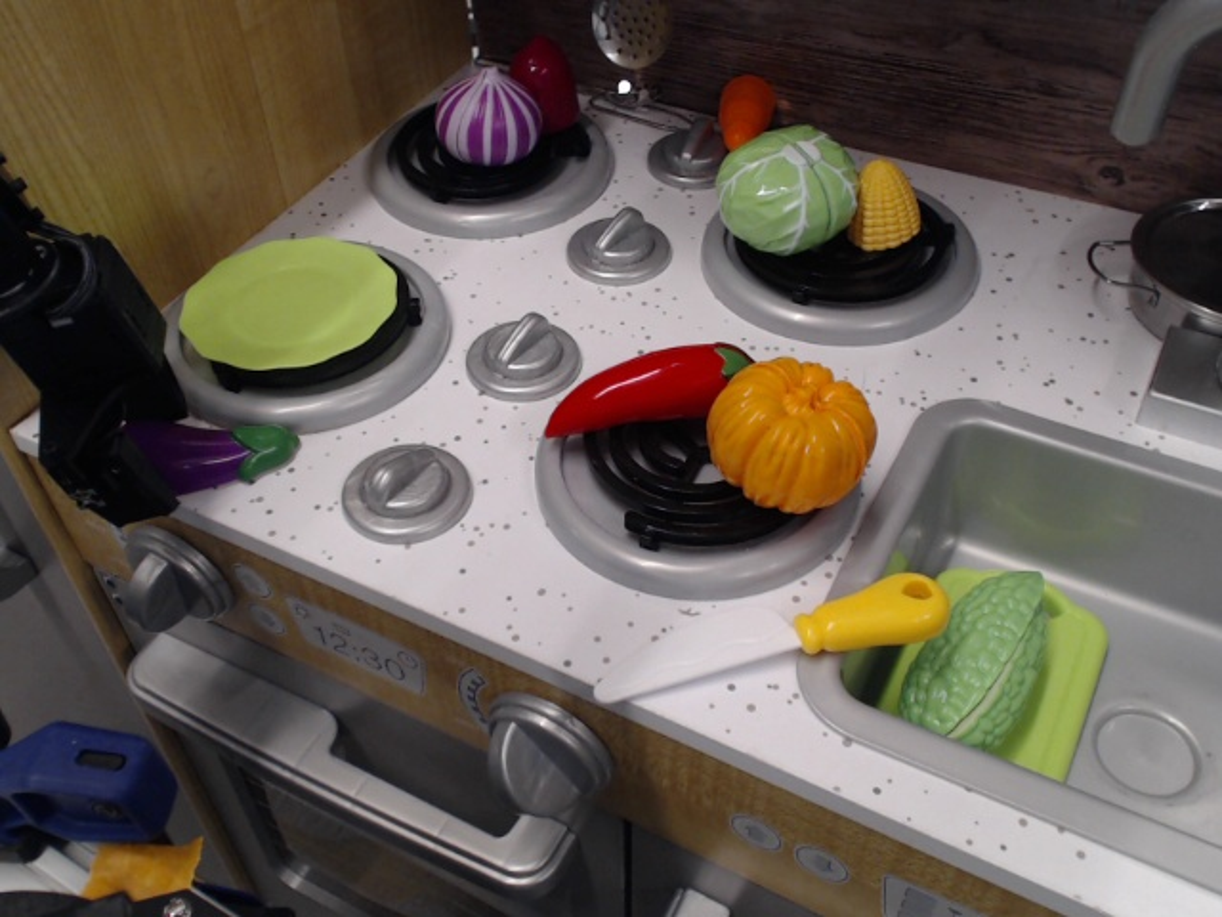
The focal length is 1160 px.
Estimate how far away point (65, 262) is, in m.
0.41
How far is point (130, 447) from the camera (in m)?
0.44
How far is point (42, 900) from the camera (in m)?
0.26
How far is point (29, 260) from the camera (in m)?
0.40
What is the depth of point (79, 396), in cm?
43.2
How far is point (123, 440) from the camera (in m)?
0.44
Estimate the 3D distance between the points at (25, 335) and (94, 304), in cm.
2.9
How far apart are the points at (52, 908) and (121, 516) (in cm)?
23.2
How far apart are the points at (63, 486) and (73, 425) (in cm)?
3.0
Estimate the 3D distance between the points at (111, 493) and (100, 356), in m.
0.06
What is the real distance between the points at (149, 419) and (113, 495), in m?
0.06
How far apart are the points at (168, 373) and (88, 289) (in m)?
0.10
